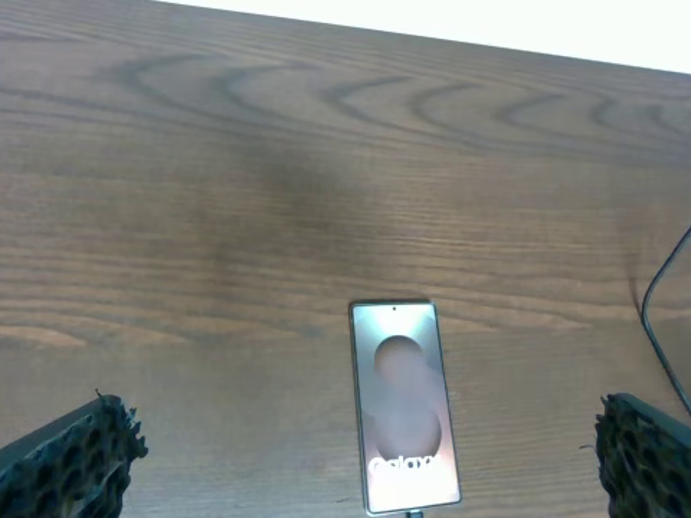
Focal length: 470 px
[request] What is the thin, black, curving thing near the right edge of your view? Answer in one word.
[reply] Cable
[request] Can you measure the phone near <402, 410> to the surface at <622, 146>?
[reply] 16.9in
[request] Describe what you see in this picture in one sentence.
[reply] A slim rectangular device with a shiny silver face lies on a dark brown wood-grain surface, with a black cable at the right and two dark, textured gripper fingers at the lower corners.
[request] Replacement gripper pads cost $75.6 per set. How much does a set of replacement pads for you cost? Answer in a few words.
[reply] $75.6 per set
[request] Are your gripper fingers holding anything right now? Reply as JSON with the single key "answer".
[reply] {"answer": "no"}
